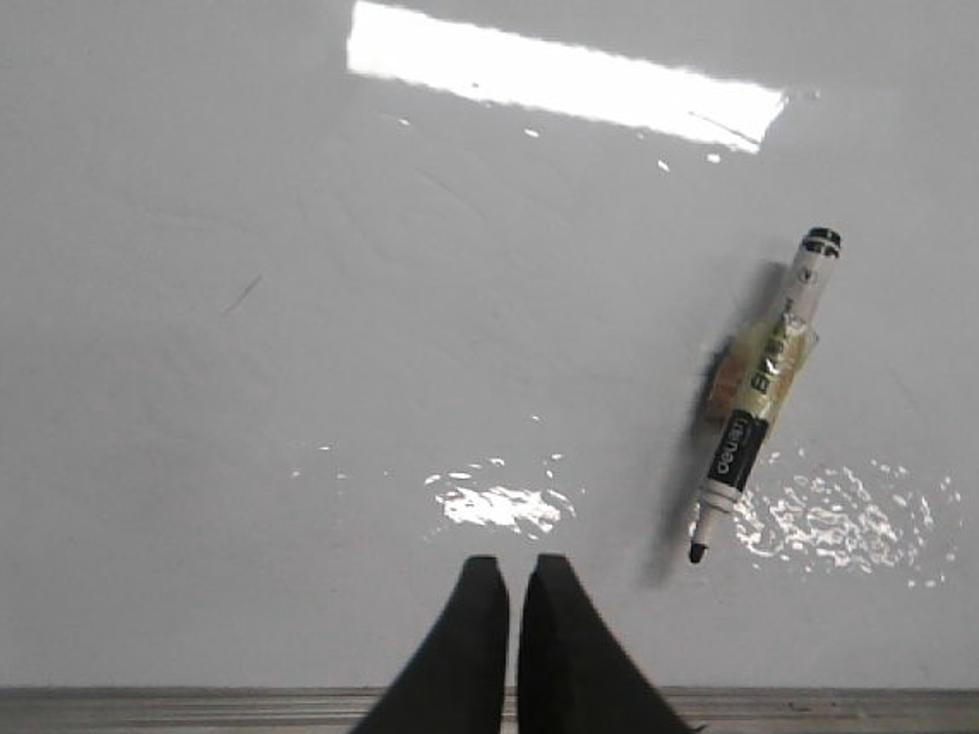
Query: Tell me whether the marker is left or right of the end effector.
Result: right
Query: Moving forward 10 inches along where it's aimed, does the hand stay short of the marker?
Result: no
